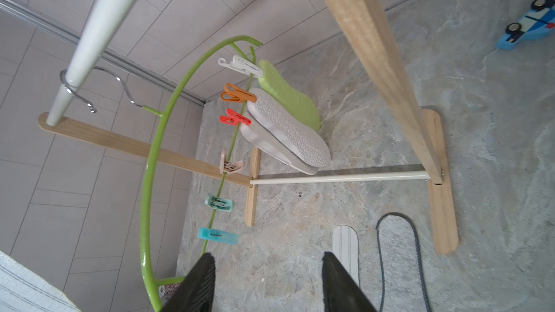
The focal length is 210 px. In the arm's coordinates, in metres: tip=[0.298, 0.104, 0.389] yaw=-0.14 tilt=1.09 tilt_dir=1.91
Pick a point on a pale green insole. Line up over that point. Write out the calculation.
Pale green insole: at (286, 93)
Going straight down, the gripper lands at: (417, 253)
Error right in the image: about -0.131 m
Error up in the image: about 0.269 m
Image right, in the arm's axes = (cos(yaw), sin(yaw)) = (cos(-0.14), sin(-0.14)) = (0.990, -0.140)
Image up, in the arm's axes = (-sin(yaw), cos(yaw)) = (0.140, 0.990)
Move = error right * image right + error up * image up = -0.131 * (0.990, -0.140) + 0.269 * (0.140, 0.990) = (-0.092, 0.285) m
New position = tip + move = (0.298, 0.104) + (-0.092, 0.285) = (0.206, 0.389) m
Length of the move = sqrt((-0.092)^2 + 0.285^2) = 0.299 m
Lined up already (within 0.02 m)? 0.299 >= 0.02, so no
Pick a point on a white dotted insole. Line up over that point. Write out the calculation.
White dotted insole: at (286, 125)
Going straight down, the gripper lands at: (417, 253)
Error right in the image: about -0.133 m
Error up in the image: about 0.200 m
Image right, in the arm's axes = (cos(yaw), sin(yaw)) = (cos(-0.14), sin(-0.14)) = (0.990, -0.140)
Image up, in the arm's axes = (-sin(yaw), cos(yaw)) = (0.140, 0.990)
Move = error right * image right + error up * image up = -0.133 * (0.990, -0.140) + 0.200 * (0.140, 0.990) = (-0.104, 0.217) m
New position = tip + move = (0.298, 0.104) + (-0.104, 0.217) = (0.194, 0.321) m
Length of the move = sqrt((-0.104)^2 + 0.217^2) = 0.241 m
Lined up already (within 0.02 m)? 0.241 >= 0.02, so no
